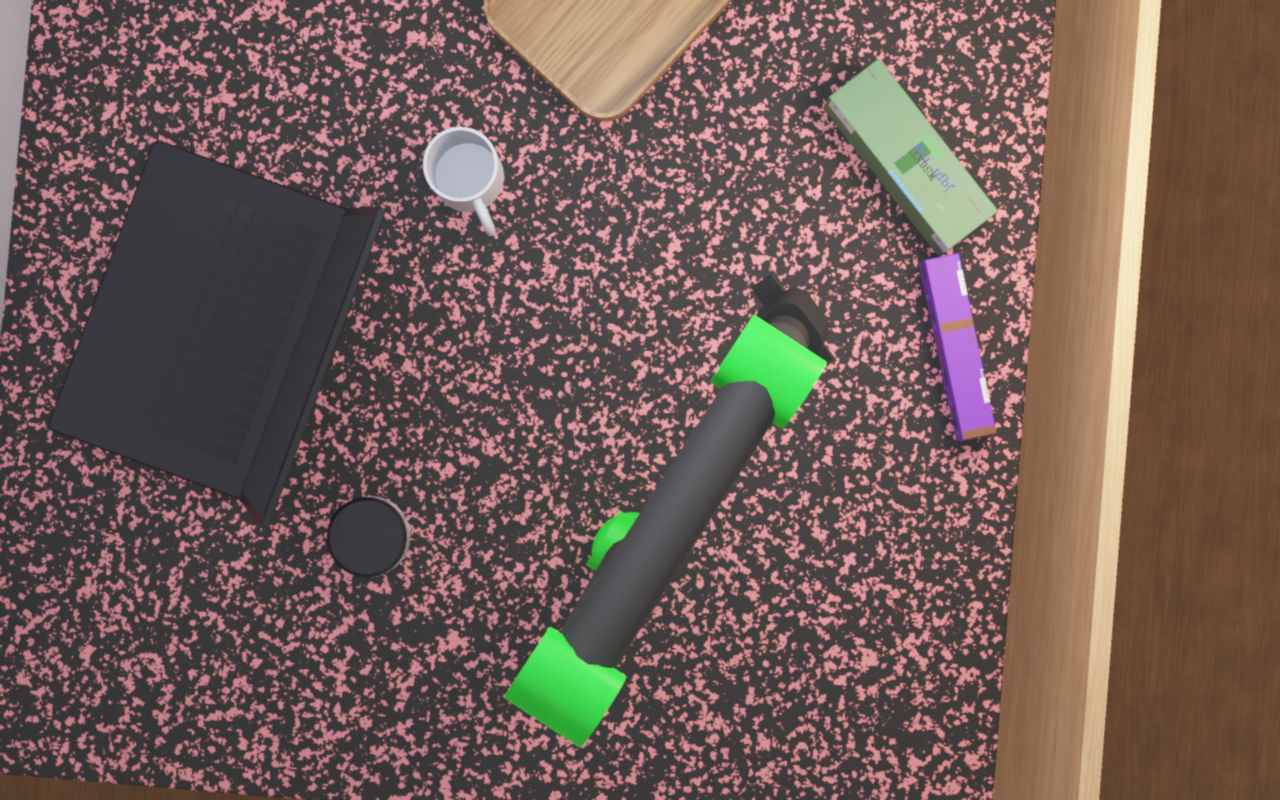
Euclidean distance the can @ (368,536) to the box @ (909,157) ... 0.69m
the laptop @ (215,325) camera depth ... 2.14m
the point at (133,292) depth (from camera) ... 2.14m
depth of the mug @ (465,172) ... 2.15m
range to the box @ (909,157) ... 2.08m
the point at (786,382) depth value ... 1.60m
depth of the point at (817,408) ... 2.15m
